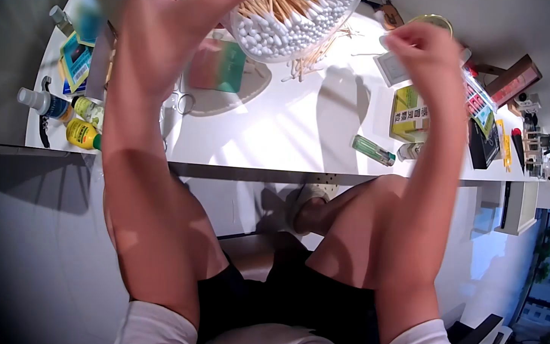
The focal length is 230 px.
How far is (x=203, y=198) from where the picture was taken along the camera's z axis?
0.65 m

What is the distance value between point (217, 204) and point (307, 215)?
0.26 metres

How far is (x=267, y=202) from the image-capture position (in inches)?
27.53

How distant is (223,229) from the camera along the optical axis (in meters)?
0.66

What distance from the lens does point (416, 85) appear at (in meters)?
0.17

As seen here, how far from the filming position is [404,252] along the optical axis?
21.2cm

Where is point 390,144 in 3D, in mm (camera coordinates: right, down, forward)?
(195, -45, 358)

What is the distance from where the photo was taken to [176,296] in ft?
0.60

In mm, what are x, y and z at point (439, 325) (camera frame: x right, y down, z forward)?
(163, 169, 157)

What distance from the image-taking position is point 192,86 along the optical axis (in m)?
0.28

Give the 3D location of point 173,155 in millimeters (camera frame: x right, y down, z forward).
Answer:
(-135, -20, 286)

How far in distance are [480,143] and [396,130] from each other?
280 millimetres

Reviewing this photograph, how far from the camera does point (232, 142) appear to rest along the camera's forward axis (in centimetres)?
30.6

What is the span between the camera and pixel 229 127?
30.4 cm
